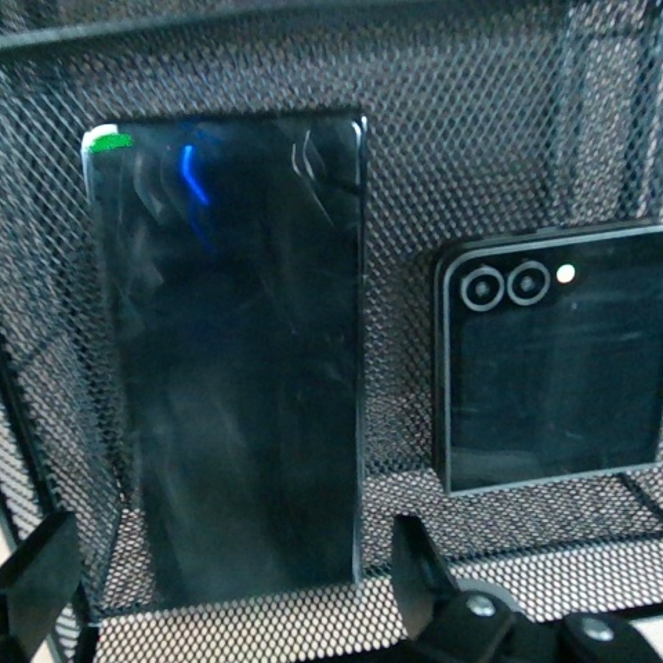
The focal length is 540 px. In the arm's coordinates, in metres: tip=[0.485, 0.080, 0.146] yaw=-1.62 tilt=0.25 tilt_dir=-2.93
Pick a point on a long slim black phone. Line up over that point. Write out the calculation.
Long slim black phone: at (224, 352)
Spot straight below the gripper: (239, 483)
Gap right in the image ≈ -0.002 m
Gap up in the image ≈ 0.049 m
Image right, in the arm's axes = (cos(yaw), sin(yaw)) = (cos(-1.62), sin(-1.62)) = (-0.049, -0.999)
Image up, in the arm's axes = (-sin(yaw), cos(yaw)) = (0.999, -0.049)
Move = gap right × image right + gap up × image up = -0.002 × (-0.049, -0.999) + 0.049 × (0.999, -0.049) = (0.049, 0.000) m
Target = tip + move = (0.485, 0.080) + (0.049, 0.000) = (0.534, 0.080) m
Length of the move = √(0.049² + 0.000²) = 0.049 m
Lined up already (within 0.02 m)? 0.049 ≥ 0.02, so no
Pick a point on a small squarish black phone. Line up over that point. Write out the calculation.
Small squarish black phone: at (555, 363)
Spot straight below the gripper: (239, 483)
Gap right in the image ≈ 0.097 m
Gap up in the image ≈ 0.047 m
Image right, in the arm's axes = (cos(yaw), sin(yaw)) = (cos(-1.62), sin(-1.62)) = (-0.049, -0.999)
Image up, in the arm's axes = (-sin(yaw), cos(yaw)) = (0.999, -0.049)
Move = gap right × image right + gap up × image up = 0.097 × (-0.049, -0.999) + 0.047 × (0.999, -0.049) = (0.042, -0.099) m
Target = tip + move = (0.485, 0.080) + (0.042, -0.099) = (0.527, -0.019) m
Length of the move = √(0.042² + (-0.099)²) = 0.108 m
Lined up already (within 0.02 m)? 0.108 ≥ 0.02, so no
